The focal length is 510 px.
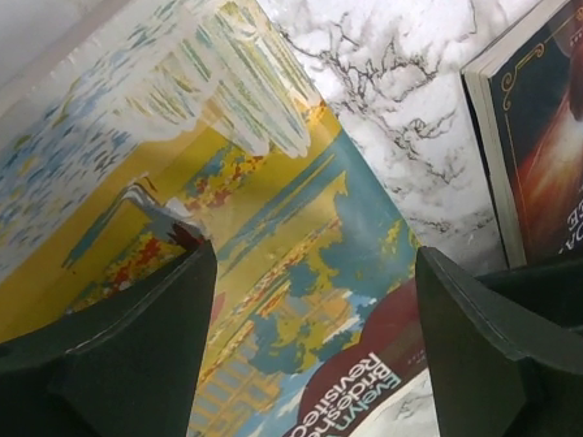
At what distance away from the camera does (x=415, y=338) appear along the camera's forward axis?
221 mm

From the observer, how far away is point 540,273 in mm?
236

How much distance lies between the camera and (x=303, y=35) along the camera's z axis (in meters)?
0.17

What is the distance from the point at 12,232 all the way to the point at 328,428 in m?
0.15

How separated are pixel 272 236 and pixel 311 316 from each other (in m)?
0.04

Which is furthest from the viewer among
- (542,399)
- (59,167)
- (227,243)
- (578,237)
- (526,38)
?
(578,237)

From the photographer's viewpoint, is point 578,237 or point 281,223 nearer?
point 281,223

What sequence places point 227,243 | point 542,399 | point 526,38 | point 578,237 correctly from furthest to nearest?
point 578,237 > point 526,38 > point 227,243 > point 542,399

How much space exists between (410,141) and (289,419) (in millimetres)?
122

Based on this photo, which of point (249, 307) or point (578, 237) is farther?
point (578, 237)

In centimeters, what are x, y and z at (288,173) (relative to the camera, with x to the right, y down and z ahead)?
(-0.1, -1.4, 15.5)

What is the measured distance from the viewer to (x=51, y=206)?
126 millimetres

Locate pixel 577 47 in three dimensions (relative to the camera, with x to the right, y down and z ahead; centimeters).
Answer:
(13.9, -8.3, 23.2)

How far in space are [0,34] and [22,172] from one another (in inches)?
1.38

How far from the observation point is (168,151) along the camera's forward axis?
0.13 metres

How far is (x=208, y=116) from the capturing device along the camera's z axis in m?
0.14

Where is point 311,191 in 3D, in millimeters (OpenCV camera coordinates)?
(7, -9, 161)

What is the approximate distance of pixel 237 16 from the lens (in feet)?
0.42

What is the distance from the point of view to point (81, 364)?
0.07 m

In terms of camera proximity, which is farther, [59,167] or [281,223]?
[281,223]

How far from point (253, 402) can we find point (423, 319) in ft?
0.27

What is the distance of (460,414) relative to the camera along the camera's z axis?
97 millimetres

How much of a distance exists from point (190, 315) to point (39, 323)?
41 mm
